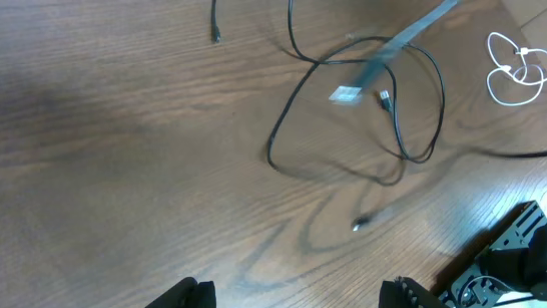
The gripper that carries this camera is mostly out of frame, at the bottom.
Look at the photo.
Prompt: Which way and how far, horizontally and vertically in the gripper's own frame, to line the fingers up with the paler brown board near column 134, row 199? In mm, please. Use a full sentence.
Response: The in-plane displacement from the gripper axis to the paler brown board near column 134, row 199 amounts to 189 mm to the left and 111 mm down.

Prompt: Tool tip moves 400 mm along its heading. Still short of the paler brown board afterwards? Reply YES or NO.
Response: NO

